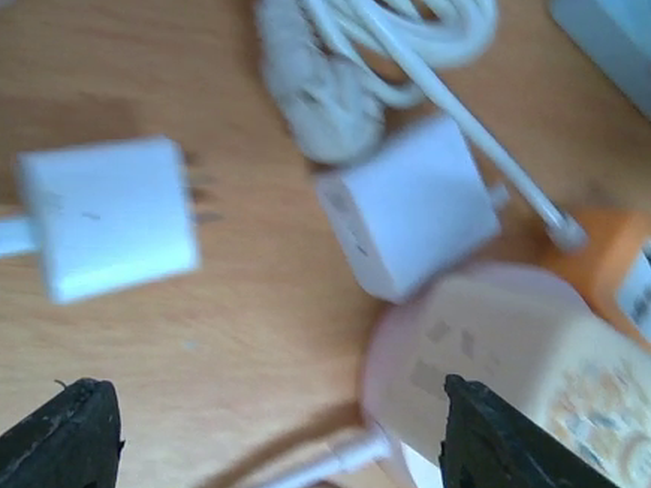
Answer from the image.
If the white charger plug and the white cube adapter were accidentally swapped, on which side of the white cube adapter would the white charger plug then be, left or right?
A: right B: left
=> A
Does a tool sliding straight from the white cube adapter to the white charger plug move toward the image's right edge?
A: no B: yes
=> A
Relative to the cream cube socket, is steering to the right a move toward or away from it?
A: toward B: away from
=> A
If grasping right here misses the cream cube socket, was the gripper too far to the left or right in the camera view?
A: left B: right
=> A
